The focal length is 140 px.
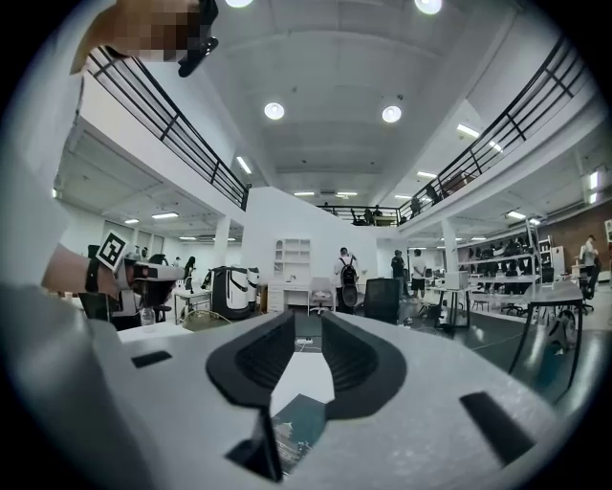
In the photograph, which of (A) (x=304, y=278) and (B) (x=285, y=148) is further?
(B) (x=285, y=148)

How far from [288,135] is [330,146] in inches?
72.19

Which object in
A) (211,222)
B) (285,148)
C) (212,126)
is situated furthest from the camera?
(285,148)

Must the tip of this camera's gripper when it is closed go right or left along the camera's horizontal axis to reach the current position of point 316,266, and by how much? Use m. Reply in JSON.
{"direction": "right", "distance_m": 0.257}

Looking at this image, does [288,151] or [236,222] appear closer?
[236,222]

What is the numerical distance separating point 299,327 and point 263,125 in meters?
6.54

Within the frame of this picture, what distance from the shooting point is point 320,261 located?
3.85m

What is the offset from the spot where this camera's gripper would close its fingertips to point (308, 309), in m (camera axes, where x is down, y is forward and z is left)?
(1.640, 3.190, -0.047)

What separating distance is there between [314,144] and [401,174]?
12.823ft

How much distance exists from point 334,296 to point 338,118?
225.95 inches

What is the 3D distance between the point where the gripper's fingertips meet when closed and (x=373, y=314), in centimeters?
212.0

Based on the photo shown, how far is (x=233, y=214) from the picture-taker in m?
3.81

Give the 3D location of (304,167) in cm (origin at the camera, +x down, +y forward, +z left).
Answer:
(-374.9, 690.5, 11.3)

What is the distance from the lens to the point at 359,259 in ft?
12.53

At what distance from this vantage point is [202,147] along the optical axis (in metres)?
2.62

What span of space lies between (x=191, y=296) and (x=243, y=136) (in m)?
4.90

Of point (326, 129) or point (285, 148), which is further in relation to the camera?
point (285, 148)

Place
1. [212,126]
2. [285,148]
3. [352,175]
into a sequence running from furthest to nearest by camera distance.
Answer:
[352,175] → [285,148] → [212,126]

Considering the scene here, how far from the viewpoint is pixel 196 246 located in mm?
6576

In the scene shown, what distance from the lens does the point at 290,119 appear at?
4.28 metres

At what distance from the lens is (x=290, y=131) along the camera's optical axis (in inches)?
190.49

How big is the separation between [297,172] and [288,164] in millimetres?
771

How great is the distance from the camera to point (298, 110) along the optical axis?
3.92 meters

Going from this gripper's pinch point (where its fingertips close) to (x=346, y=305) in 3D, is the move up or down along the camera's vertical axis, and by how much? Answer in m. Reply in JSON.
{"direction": "down", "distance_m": 1.378}

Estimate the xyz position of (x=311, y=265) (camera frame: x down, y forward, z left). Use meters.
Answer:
(0.688, 3.832, -0.121)

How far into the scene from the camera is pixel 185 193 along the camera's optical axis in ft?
7.37

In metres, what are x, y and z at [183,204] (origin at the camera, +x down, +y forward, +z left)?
(-0.951, 3.073, 3.287)
